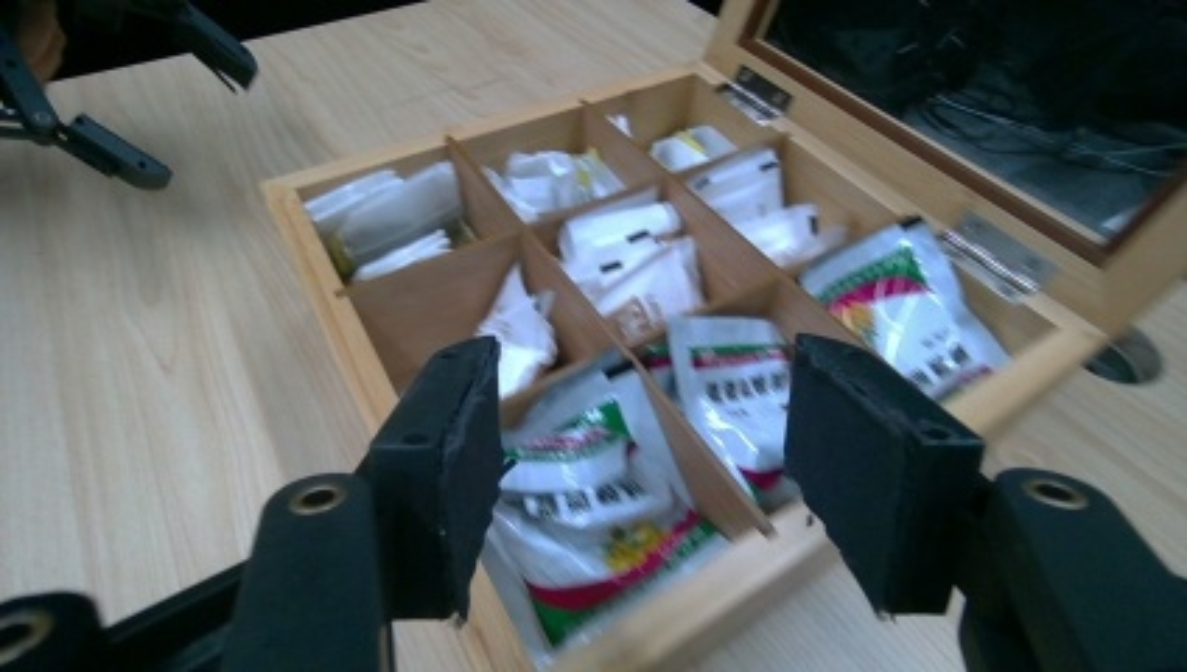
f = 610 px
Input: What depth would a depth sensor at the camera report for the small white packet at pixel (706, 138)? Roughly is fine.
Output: 32 centimeters
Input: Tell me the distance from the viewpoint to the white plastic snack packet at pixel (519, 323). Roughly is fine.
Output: 22 centimeters
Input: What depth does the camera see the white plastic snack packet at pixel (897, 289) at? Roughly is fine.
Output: 24 centimeters
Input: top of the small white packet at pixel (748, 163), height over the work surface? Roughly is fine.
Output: 7 centimeters
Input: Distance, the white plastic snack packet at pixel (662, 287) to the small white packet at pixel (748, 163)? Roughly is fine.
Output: 8 centimeters
